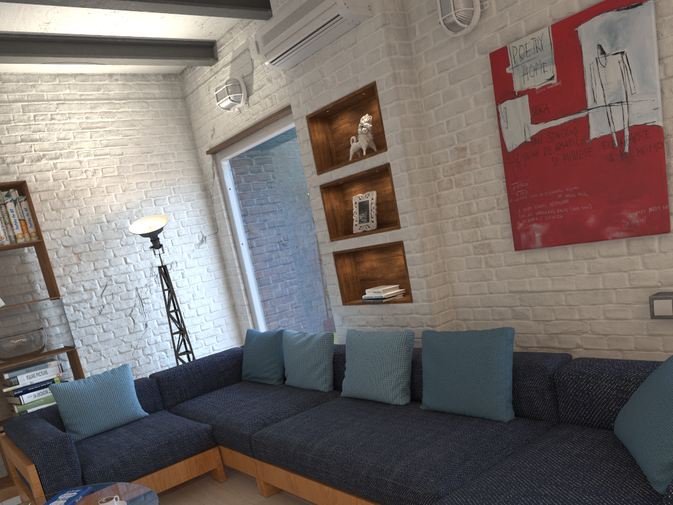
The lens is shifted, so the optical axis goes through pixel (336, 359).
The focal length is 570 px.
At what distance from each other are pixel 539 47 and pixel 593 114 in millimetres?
402

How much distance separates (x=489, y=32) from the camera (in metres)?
2.75

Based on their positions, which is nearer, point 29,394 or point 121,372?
point 121,372

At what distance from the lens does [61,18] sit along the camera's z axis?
12.0 ft

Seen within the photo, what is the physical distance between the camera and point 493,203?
118 inches

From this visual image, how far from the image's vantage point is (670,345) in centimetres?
251

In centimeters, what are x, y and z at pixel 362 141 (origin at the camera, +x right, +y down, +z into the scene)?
(16, -131, 343)

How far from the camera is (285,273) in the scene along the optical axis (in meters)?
4.91

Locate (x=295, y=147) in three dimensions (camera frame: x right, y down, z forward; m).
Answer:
(-0.31, -1.59, 4.32)

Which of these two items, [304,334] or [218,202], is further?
[218,202]

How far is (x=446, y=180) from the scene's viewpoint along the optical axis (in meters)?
3.19

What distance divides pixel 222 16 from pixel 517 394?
3.11 metres

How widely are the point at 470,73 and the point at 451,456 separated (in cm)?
193

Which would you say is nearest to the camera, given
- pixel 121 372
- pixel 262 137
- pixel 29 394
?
pixel 121 372

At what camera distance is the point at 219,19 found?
4173 mm

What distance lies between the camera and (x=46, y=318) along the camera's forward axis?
4.60 m

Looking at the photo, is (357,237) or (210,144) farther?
(210,144)

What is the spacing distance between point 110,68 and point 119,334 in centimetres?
219

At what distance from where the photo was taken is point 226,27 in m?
4.35

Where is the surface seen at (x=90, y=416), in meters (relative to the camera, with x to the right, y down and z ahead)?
(-1.60, 0.37, 3.73)

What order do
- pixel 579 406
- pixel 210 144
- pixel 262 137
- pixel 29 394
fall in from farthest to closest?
1. pixel 210 144
2. pixel 262 137
3. pixel 29 394
4. pixel 579 406

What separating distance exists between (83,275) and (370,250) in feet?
8.21

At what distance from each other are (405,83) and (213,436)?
2.33 meters
